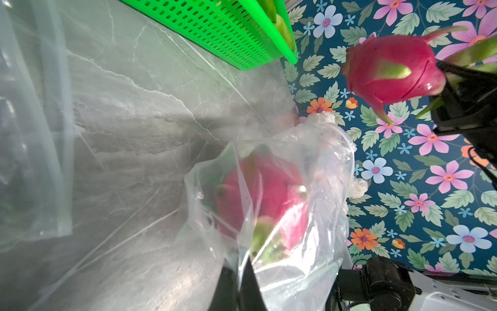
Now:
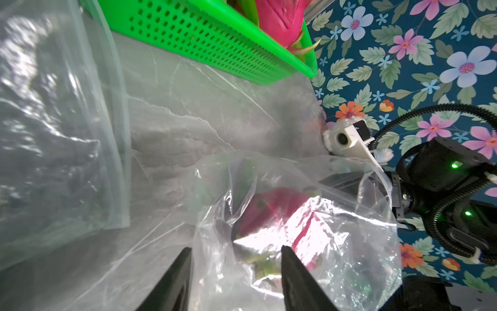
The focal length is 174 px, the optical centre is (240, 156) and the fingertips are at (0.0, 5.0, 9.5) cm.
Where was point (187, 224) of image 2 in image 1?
[158, 225]
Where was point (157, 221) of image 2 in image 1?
[116, 223]
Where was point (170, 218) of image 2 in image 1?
[135, 219]
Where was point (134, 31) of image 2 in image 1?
out of view
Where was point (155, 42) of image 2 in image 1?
out of view
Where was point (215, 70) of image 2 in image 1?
[190, 43]
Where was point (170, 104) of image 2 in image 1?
[134, 74]
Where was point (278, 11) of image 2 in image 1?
out of view
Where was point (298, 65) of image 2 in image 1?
[283, 49]
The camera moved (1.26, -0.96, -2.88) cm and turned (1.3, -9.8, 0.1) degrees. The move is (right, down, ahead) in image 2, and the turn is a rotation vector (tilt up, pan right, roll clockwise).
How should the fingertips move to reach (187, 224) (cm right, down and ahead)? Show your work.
Same point in image 1: (158, 225)
Lens distortion: small
Without the rotation = (158, 225) rotated by (-1.3, 9.8, -0.1) degrees = (192, 225)
Shift in x = 192 − 187 = 5 px, too small to triangulate
Estimated depth ≈ 17.5 cm
Right of the camera ≈ -5.4 cm
Down from the camera ≈ 6.4 cm
From the fingertips = (right, down, depth) − fingertips = (-5.4, 6.4, 17.5) − (0.0, 5.0, 9.5) = (-5.4, 1.4, 8.0) cm
Between the fingers? no
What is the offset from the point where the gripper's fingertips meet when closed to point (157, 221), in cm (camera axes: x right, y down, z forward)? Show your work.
Same point in image 1: (116, 223)
Lens distortion: small
Without the rotation = (116, 223) rotated by (-1.3, 9.8, -0.1) degrees = (156, 221)
Shift in x = 156 − 157 = -1 px, too small to triangulate
Estimated depth ≈ 15.7 cm
Right of the camera ≈ -7.5 cm
Down from the camera ≈ 5.5 cm
From the fingertips = (right, down, depth) − fingertips = (-7.5, 5.5, 15.7) − (0.0, 5.0, 9.5) = (-7.5, 0.5, 6.2) cm
Between the fingers? no
